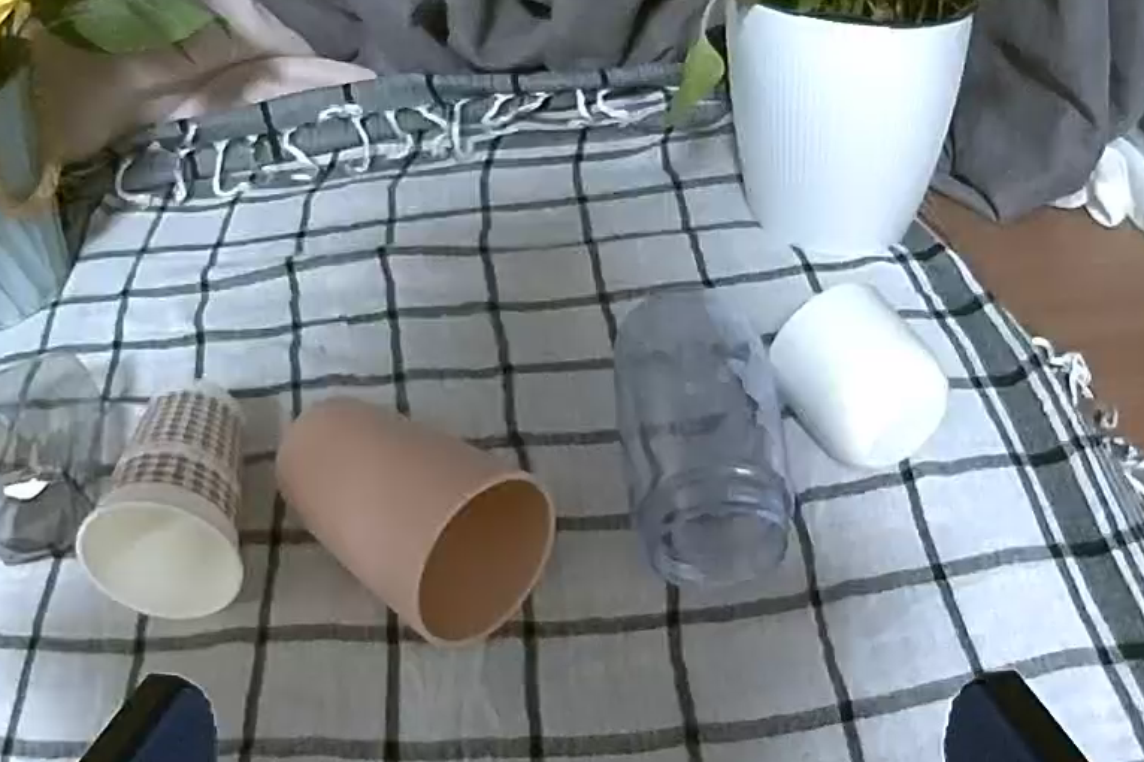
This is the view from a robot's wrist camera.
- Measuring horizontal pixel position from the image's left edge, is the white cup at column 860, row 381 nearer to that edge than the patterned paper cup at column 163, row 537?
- no
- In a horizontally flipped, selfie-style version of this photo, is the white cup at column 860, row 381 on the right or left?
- left
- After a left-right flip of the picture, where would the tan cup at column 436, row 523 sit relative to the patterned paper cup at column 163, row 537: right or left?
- left
